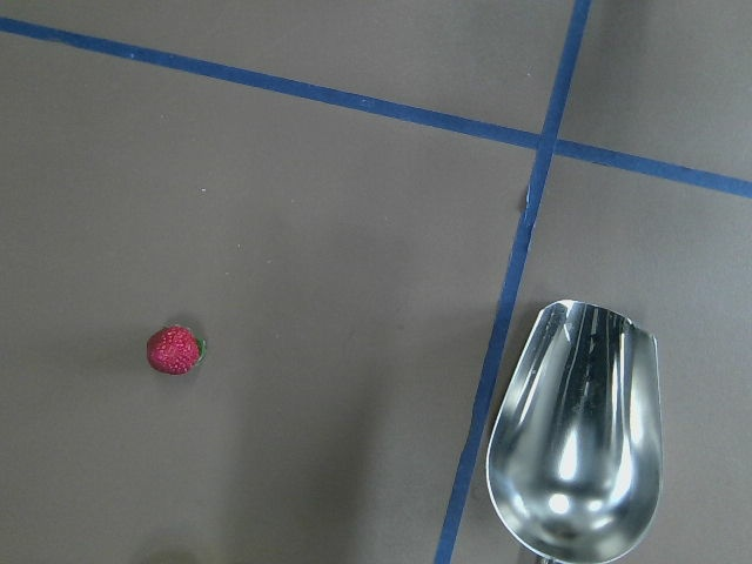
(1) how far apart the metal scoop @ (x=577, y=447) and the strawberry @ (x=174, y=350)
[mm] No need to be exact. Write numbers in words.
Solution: Two hundred fifty-five millimetres
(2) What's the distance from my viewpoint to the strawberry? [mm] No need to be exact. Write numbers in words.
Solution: Three hundred forty-one millimetres
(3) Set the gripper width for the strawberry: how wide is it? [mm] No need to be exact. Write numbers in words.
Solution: Thirty-five millimetres
